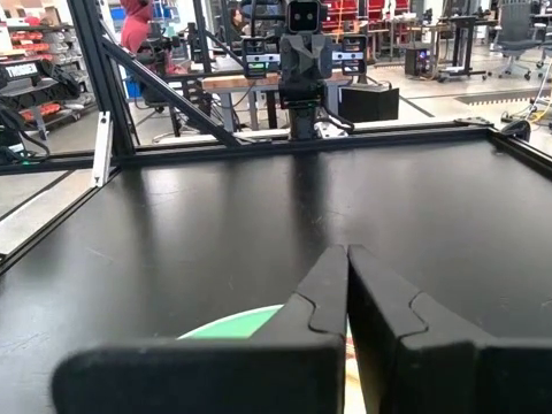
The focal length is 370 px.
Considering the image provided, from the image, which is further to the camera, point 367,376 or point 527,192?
point 527,192

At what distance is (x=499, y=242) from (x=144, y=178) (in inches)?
22.19

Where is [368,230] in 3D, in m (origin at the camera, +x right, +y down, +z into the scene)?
(0.111, 0.028, 0.439)

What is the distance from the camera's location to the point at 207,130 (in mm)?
756

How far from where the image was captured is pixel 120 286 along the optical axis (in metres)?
0.396

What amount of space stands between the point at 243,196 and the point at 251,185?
0.115 ft

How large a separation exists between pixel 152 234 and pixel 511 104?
4390 mm

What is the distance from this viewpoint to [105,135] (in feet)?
2.329

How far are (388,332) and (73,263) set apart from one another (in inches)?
18.07

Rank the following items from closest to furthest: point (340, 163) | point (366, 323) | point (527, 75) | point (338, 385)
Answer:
1. point (338, 385)
2. point (366, 323)
3. point (340, 163)
4. point (527, 75)

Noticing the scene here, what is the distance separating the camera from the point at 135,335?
330 millimetres

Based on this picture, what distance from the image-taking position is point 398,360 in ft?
0.199

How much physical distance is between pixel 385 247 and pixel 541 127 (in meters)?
3.838

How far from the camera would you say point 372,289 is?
0.250ft

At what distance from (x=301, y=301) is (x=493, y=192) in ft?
1.679

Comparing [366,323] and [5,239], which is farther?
[5,239]

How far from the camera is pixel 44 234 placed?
1.712ft

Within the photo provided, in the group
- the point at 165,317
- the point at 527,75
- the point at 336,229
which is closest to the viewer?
the point at 165,317

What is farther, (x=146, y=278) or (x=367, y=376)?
(x=146, y=278)

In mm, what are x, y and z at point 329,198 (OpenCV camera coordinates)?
(77, -12, 528)

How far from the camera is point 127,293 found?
38.4cm

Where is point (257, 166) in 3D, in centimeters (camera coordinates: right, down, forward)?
(-3.2, -7.3, 67.5)

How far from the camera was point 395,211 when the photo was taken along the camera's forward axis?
473 millimetres
